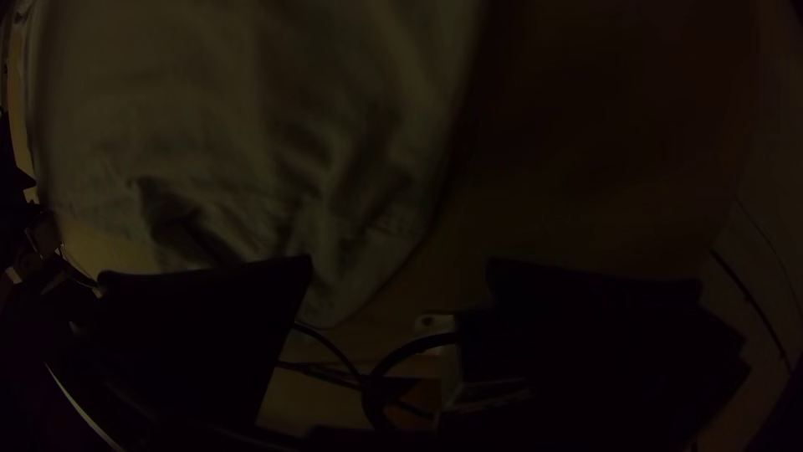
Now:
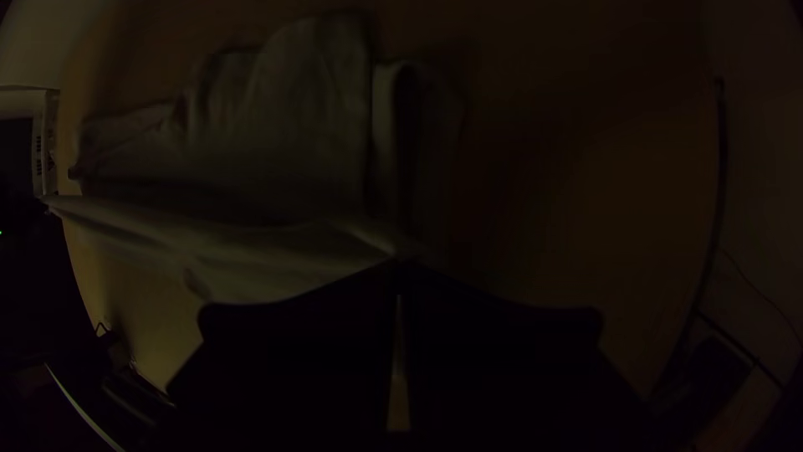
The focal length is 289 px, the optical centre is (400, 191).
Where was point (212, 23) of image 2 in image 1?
out of view
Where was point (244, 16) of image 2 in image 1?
out of view
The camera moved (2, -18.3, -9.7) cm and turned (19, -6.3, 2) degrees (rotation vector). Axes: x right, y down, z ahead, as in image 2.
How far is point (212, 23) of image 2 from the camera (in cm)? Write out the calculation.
In image 1: out of view, so can't triangulate
Estimated depth ~ 19.3 cm
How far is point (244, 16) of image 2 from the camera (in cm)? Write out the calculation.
In image 1: out of view, so can't triangulate
Estimated depth ~ 18.8 cm
